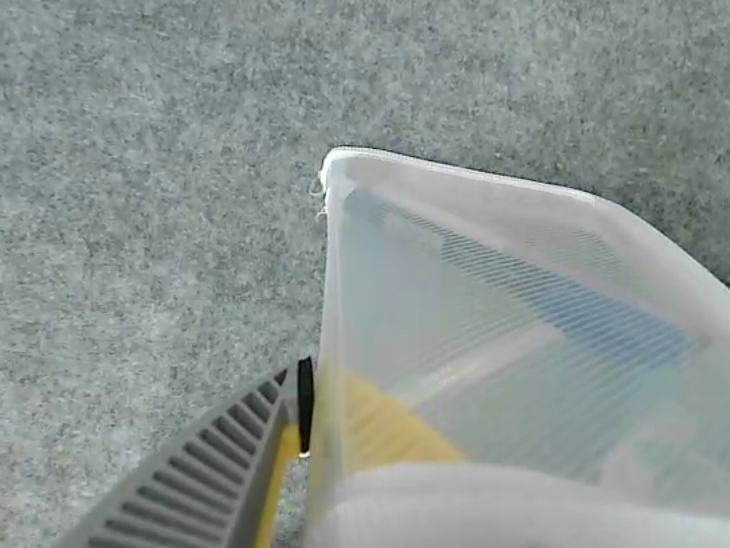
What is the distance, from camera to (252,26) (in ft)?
0.71

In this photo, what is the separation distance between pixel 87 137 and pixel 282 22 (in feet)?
0.26

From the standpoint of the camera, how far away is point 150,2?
0.695 feet

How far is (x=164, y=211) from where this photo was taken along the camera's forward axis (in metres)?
0.22

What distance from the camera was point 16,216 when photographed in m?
0.22

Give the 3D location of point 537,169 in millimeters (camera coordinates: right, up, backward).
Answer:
(68, 41, -242)

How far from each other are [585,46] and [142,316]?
0.20 m

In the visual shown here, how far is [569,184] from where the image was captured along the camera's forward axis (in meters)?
0.24

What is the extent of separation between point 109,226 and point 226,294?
4.9 centimetres

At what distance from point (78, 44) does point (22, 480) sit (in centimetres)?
16.5

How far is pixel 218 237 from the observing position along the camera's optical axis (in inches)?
9.01

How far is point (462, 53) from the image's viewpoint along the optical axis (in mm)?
229

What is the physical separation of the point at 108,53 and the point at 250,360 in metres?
0.12

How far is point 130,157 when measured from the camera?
0.721 ft

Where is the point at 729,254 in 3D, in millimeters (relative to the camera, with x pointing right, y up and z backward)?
(154, 8, -261)

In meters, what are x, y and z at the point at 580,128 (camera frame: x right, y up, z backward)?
(0.084, 0.057, -0.241)

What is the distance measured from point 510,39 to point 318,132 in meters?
0.08

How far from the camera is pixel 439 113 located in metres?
0.23
